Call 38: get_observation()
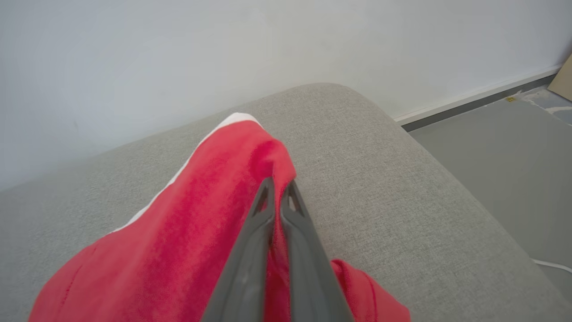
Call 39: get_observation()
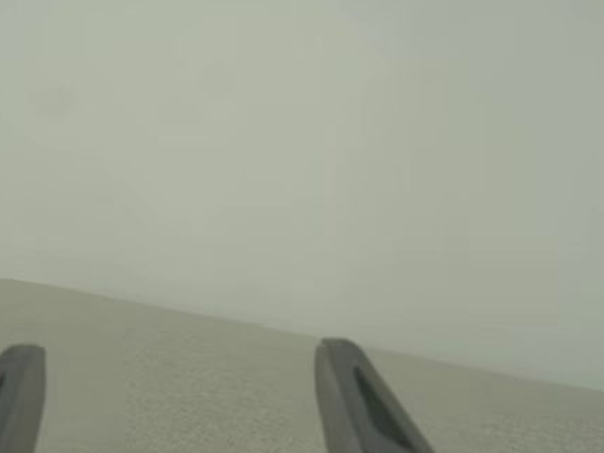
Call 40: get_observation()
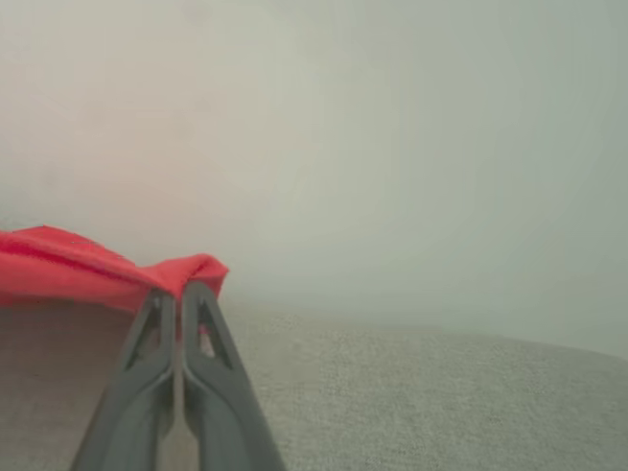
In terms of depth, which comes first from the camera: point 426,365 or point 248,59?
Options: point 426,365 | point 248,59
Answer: point 426,365
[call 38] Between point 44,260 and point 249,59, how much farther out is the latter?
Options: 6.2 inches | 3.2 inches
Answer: 6.2 inches
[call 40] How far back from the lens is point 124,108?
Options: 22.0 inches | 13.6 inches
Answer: 13.6 inches
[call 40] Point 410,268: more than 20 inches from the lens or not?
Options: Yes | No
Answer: No
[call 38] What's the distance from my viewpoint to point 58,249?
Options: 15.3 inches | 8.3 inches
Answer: 8.3 inches
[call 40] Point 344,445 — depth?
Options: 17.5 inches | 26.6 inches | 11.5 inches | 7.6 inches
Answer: 7.6 inches
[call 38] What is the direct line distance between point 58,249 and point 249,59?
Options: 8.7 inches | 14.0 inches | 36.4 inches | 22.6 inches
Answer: 14.0 inches
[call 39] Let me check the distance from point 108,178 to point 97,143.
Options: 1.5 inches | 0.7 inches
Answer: 1.5 inches
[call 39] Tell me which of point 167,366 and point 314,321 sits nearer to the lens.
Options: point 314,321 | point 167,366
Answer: point 167,366
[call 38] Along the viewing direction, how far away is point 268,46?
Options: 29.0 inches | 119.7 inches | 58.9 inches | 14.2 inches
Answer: 14.2 inches
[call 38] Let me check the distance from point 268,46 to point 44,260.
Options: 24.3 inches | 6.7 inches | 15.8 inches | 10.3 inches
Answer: 15.8 inches
